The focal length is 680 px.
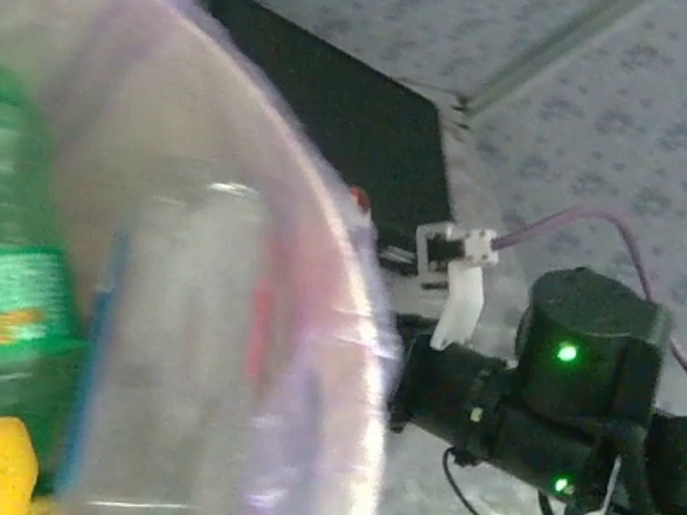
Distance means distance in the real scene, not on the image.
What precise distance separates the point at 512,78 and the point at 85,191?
0.778m

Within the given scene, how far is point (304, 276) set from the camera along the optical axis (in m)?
0.240

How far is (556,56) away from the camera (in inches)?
35.36

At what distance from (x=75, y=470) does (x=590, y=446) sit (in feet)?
0.843

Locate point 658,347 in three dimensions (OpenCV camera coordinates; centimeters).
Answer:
(14.7, 4.2, 31.7)

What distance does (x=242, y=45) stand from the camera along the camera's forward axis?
23.62 inches

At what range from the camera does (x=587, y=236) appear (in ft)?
2.921

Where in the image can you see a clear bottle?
(169, 370)

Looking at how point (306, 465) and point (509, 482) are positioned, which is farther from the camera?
point (509, 482)

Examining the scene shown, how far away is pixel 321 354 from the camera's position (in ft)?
0.767

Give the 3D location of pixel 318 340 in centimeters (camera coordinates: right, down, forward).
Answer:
(-0.8, 2.8, 23.5)

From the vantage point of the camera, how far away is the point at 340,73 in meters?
0.681

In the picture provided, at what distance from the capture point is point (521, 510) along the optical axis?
0.705m

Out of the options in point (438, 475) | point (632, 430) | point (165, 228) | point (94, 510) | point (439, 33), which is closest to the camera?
point (94, 510)

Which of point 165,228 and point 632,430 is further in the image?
point 632,430

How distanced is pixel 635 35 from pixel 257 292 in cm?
78.4

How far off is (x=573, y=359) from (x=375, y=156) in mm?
372

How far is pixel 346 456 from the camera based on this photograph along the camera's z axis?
21.8 cm
